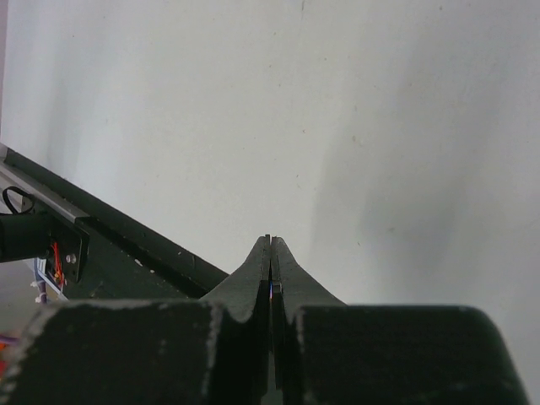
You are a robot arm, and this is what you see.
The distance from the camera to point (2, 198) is 54.7 centimetres.
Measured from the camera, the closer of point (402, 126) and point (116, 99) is point (402, 126).
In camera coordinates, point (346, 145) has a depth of 22.4 centimetres.
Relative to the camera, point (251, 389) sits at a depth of 6.5 centimetres.
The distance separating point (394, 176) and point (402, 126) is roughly 3.1 centimetres.
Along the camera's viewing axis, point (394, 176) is 20.6 centimetres out.
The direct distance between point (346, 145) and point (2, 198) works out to 59.9 centimetres.
